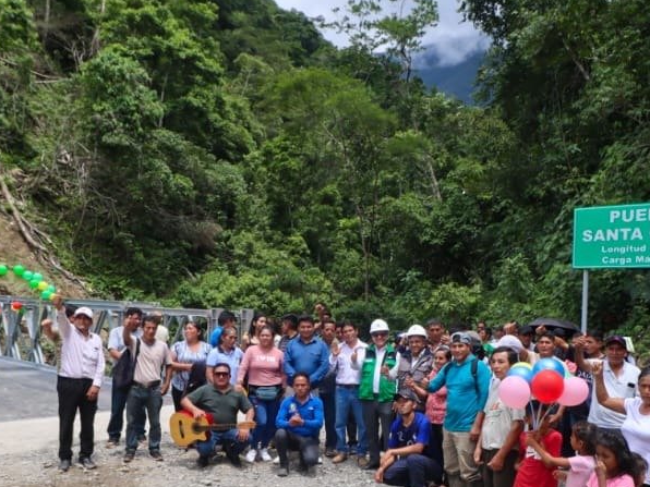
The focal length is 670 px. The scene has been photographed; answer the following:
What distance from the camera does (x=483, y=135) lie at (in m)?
21.0

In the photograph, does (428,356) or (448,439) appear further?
(428,356)

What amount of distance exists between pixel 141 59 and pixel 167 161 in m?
3.72

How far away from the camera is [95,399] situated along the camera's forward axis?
660 cm

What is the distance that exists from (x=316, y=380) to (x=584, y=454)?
3.86m

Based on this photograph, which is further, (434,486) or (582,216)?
(582,216)

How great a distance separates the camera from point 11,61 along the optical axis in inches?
917

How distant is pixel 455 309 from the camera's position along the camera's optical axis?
16.9m

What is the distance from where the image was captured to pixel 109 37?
23.9 m

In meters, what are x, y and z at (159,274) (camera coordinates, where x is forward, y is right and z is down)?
(22.45, -5.38, 1.06)

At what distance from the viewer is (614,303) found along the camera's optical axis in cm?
1240

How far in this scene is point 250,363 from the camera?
739 centimetres

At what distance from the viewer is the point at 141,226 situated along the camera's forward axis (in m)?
22.7

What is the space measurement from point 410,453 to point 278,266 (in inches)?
628

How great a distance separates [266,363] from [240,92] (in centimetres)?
2801

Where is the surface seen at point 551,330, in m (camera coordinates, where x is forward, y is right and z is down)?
(7.12, 2.49, 0.96)

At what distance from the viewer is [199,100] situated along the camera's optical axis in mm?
24364

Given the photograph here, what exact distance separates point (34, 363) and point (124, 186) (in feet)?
31.6

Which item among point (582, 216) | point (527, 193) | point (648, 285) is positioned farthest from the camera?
point (527, 193)

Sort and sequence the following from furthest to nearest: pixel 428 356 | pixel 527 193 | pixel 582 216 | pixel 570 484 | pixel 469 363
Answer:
1. pixel 527 193
2. pixel 582 216
3. pixel 428 356
4. pixel 469 363
5. pixel 570 484

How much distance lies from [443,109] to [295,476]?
21917 mm

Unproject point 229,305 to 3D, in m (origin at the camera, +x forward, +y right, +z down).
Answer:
(19.69, -2.74, 1.86)

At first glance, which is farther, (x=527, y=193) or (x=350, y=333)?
(x=527, y=193)
